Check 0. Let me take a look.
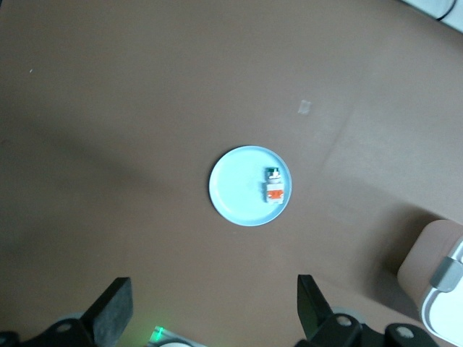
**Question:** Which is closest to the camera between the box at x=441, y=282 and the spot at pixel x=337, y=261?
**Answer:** box at x=441, y=282

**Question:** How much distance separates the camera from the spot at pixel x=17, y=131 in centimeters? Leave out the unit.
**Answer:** 63.5

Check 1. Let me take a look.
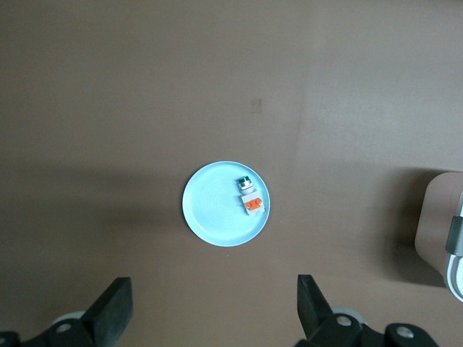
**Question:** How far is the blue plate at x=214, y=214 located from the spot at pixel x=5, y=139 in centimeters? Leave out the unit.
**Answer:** 47.7

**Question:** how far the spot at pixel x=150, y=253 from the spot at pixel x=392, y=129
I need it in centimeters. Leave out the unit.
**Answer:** 58.5

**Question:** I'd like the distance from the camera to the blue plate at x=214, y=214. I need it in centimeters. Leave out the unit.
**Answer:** 60.5

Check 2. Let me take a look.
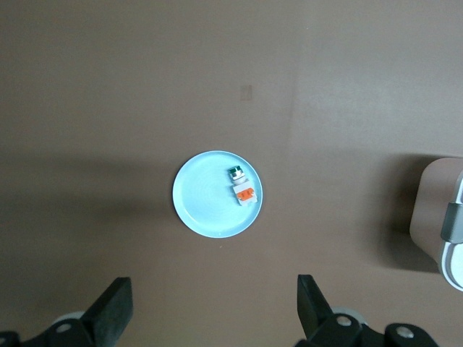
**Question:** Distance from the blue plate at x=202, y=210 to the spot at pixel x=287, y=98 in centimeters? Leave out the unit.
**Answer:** 28.5

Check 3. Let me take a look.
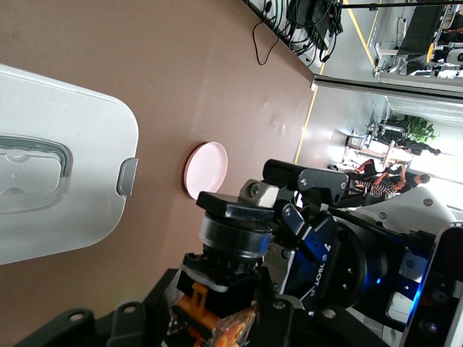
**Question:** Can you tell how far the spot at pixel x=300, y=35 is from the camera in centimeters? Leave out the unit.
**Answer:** 108.3

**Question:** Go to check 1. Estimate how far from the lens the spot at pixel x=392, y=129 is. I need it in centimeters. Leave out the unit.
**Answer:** 57.6

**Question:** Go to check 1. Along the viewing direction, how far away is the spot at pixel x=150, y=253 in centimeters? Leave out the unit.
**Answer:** 62.4

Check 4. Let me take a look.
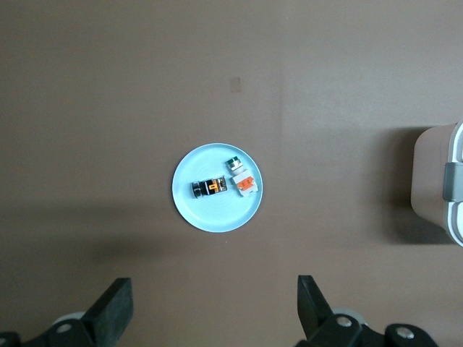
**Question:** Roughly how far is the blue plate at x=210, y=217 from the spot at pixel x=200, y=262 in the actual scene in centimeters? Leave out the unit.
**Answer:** 10.3

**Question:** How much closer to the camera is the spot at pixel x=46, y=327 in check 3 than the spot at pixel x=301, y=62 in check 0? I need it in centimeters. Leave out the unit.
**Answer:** 50.3

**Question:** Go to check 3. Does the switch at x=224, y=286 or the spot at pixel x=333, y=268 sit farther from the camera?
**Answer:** spot at pixel x=333, y=268

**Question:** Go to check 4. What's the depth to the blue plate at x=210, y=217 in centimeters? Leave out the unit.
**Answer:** 59.0

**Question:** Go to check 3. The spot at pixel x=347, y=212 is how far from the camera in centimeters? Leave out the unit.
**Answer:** 20.3

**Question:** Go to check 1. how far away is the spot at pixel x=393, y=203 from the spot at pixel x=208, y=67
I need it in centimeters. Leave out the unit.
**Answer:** 48.5

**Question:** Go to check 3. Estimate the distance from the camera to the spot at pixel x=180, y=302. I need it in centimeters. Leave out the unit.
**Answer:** 13.6

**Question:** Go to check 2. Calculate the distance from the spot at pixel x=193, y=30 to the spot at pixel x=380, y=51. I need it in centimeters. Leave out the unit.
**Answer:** 36.3

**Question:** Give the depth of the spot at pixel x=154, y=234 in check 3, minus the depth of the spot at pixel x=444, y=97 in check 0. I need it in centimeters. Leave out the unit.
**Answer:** 16.3

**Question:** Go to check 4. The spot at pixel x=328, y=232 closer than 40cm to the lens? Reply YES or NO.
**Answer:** NO.

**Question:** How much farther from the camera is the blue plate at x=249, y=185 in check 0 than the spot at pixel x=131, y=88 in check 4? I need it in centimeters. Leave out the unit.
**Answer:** 8.5

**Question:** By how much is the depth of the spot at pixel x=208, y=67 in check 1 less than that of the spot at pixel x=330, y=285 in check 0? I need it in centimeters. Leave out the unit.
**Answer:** 11.5

